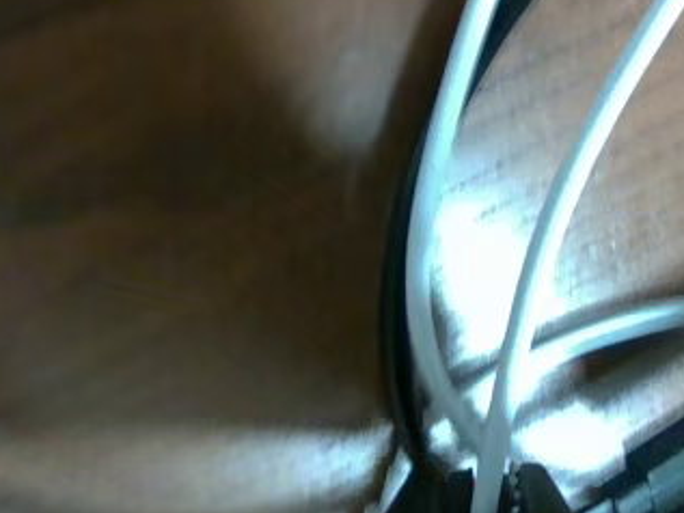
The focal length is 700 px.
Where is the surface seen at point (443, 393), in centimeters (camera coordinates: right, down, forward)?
(1.4, 1.9, 9.7)

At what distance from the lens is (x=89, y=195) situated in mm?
82

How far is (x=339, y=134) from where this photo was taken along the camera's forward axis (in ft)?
0.27

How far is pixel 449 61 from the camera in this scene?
0.259 ft

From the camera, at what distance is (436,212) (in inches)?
3.54

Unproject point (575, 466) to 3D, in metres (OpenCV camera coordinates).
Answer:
(0.040, 0.036, 0.115)

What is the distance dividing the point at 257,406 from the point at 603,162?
5.7 cm

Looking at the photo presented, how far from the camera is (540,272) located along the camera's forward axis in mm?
91

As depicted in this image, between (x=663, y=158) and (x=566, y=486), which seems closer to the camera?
(x=663, y=158)

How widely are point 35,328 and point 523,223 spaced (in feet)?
0.20

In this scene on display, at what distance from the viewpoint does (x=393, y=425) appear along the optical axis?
10.4cm

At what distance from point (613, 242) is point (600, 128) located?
0.062 ft

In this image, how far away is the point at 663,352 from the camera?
108mm

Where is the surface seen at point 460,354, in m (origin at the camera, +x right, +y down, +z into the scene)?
(0.017, 0.014, 0.100)

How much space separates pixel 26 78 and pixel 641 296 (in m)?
0.08

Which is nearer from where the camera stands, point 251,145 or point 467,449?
point 251,145

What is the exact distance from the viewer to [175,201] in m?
0.08

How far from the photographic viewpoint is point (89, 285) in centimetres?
8.7

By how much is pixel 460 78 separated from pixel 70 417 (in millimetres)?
63
